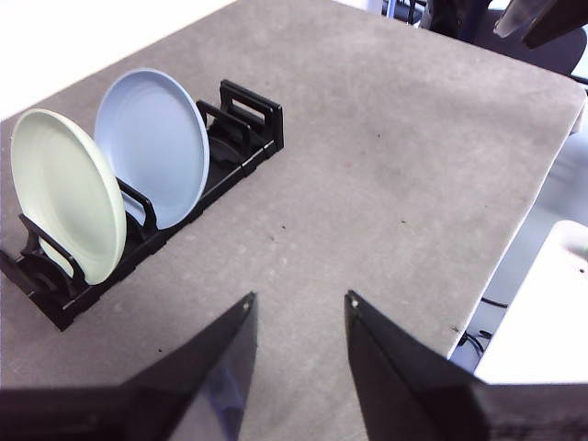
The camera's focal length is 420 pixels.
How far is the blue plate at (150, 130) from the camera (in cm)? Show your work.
True size ≈ 18.7 cm
Edges: (112, 84), (200, 195)
Size in pixels = √((200 − 112)² + (195 − 84)²) = 142 px
Depth = focal length × true size / size in pixels = 420 × 18.7 / 142 = 55.3 cm
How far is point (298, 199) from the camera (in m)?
0.601
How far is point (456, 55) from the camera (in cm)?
85.4
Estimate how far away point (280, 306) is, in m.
0.491
